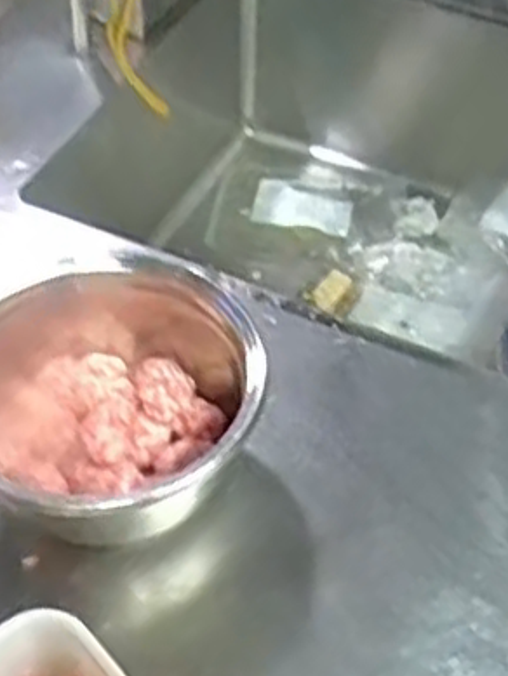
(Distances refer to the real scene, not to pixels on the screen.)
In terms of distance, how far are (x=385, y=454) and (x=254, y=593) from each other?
0.15 metres

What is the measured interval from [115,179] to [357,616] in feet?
2.46

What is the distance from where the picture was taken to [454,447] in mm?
779

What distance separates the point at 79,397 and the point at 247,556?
0.539 ft

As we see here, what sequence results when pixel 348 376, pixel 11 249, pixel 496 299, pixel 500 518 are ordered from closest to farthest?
pixel 500 518 → pixel 348 376 → pixel 11 249 → pixel 496 299

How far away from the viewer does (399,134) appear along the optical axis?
1.42 metres

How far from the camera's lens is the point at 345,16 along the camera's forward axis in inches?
52.55

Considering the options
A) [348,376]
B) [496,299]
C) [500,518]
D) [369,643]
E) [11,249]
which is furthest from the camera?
[496,299]

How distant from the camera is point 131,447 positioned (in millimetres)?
725

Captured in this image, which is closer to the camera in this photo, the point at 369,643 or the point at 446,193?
the point at 369,643

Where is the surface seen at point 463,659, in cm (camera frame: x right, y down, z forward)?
(13.7, 21.1, 65.4)

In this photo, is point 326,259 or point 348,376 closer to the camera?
point 348,376

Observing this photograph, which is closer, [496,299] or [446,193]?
[496,299]

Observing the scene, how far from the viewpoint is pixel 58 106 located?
1113 millimetres

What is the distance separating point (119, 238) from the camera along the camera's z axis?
925mm

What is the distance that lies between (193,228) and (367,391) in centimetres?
58.5

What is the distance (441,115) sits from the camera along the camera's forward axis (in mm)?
1374

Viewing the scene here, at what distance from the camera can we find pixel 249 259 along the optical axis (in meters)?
1.31

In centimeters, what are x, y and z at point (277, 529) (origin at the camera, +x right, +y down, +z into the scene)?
(1.6, 13.6, 72.6)

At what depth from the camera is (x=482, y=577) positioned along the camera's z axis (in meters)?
0.69

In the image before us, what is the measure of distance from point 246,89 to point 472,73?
30.0 centimetres

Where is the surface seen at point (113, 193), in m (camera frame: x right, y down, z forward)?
(-0.168, -0.172, 1.294)

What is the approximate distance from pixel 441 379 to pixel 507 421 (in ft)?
0.21
